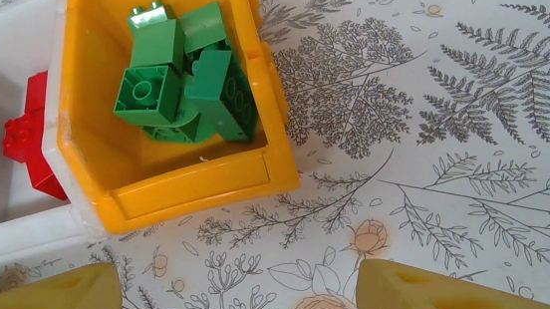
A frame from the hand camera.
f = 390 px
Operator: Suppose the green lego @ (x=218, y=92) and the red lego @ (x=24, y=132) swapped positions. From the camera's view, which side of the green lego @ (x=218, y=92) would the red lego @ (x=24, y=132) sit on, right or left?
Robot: Right
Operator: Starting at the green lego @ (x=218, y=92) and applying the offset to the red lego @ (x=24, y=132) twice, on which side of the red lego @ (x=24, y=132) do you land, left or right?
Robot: Left
